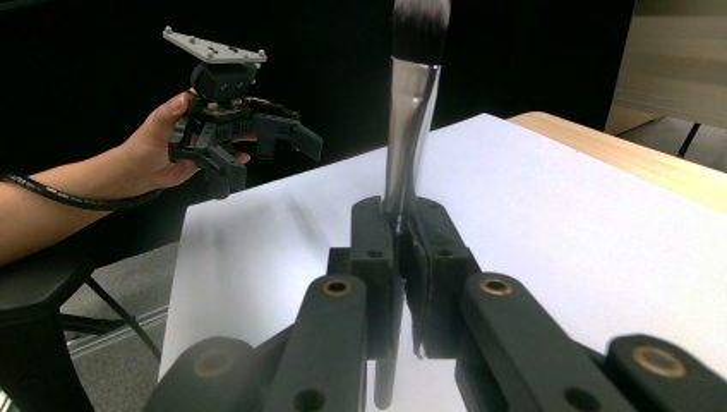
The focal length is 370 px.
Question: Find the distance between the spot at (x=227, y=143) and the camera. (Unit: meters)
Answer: Roughly 0.380 m.

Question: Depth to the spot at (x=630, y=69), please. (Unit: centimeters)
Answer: It's about 143.5 cm away.

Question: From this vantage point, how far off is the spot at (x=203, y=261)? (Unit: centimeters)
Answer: Roughly 42.1 cm from the viewpoint.

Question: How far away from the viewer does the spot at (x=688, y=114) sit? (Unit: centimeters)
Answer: Maybe 130.8 cm.

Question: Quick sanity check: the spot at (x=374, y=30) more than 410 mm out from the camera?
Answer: yes

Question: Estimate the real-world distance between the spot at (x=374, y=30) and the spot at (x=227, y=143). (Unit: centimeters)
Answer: About 69.4 cm apart.

